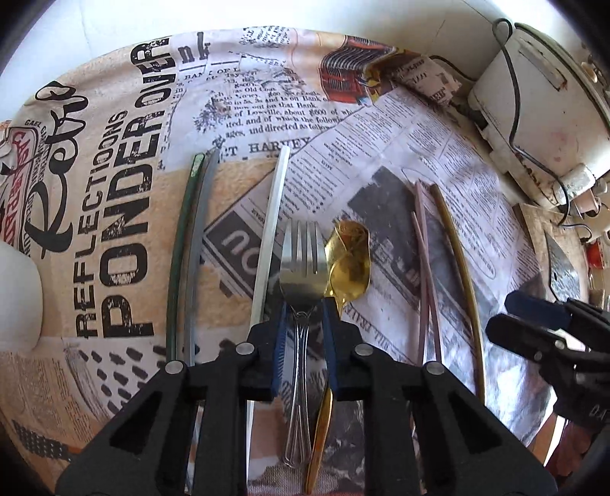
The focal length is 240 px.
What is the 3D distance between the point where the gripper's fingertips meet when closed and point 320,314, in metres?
0.010

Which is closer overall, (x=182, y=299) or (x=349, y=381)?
(x=349, y=381)

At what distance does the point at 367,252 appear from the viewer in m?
0.131

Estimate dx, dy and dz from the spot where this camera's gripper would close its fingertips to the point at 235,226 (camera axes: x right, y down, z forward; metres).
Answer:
(-0.042, -0.047, 0.006)

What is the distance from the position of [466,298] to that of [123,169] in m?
0.284

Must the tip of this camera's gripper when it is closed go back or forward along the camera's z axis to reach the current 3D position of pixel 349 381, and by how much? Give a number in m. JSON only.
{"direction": "back", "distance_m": 0.065}

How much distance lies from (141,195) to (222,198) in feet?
0.203

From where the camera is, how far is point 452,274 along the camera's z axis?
153mm

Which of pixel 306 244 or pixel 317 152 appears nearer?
pixel 306 244

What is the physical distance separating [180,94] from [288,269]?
20.2cm

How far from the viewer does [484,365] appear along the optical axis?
0.421 feet

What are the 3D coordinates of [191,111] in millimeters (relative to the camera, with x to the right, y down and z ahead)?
(-99, -116, 161)

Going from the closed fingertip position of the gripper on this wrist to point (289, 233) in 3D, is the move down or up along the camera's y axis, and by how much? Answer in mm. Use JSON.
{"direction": "up", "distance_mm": 42}

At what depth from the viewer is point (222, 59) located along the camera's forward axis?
184mm

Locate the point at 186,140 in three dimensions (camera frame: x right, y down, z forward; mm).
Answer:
(-92, -81, 151)

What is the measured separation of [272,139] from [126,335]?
0.169m

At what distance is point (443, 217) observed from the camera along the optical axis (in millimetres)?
164

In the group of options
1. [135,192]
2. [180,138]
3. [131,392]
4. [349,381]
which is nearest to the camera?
[349,381]

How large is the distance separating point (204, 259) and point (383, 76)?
0.305 meters

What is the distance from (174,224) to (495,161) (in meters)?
0.370

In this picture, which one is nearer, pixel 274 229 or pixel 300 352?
pixel 300 352

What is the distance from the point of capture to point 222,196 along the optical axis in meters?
0.141

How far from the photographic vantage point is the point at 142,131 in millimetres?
147

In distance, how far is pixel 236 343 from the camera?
115 mm

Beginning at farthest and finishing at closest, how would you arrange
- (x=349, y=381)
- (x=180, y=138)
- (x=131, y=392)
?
(x=180, y=138)
(x=131, y=392)
(x=349, y=381)

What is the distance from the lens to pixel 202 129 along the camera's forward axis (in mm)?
156

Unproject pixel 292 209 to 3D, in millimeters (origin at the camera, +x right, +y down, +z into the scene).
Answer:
(-8, -23, 147)
